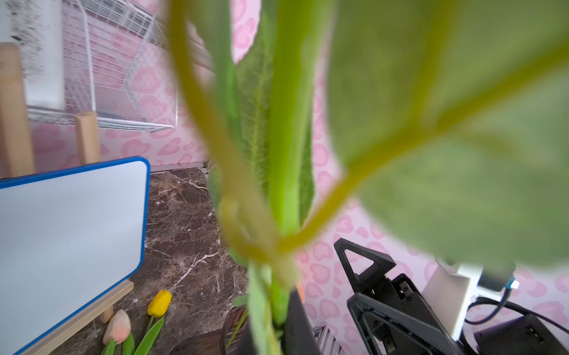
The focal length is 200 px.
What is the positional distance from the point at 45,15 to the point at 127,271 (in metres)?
0.336

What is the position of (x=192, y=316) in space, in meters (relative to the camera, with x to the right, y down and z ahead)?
(-0.191, 0.295, 0.447)

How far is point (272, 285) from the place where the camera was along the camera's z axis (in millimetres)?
79

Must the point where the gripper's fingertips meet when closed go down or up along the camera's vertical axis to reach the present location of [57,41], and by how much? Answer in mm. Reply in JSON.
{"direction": "up", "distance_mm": 193}

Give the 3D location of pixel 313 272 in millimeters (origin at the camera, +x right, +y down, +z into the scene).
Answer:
(125, 318, 707)

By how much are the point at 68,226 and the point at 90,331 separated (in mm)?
235

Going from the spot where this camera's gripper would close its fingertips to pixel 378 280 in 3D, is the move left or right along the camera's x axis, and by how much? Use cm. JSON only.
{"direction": "right", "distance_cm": 13.2}

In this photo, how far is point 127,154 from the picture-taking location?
1.796 feet

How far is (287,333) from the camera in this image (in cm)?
6.4

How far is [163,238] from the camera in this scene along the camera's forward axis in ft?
1.670

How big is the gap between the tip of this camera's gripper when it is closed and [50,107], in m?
0.317

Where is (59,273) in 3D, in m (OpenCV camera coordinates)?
(-0.261, 0.108, 0.237)

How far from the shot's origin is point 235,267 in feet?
1.958

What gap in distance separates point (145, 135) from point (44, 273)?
396 mm

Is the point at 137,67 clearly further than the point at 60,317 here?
Yes

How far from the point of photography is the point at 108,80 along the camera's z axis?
38.8 centimetres

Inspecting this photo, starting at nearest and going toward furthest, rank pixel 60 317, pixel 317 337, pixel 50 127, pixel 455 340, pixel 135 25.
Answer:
pixel 455 340 < pixel 60 317 < pixel 135 25 < pixel 50 127 < pixel 317 337

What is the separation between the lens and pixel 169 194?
0.604 meters

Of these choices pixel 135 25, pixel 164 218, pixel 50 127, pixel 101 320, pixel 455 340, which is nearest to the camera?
pixel 455 340

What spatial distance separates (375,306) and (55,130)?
1.959ft

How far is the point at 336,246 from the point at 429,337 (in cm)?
11.7

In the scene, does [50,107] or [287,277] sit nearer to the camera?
[287,277]

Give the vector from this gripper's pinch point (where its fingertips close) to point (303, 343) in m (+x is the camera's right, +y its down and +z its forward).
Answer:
(0.007, -0.003, -0.035)

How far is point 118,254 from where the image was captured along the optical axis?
30.4 centimetres

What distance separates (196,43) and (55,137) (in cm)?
53.7

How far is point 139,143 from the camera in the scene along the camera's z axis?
1.805 feet

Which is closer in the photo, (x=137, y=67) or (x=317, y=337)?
(x=137, y=67)
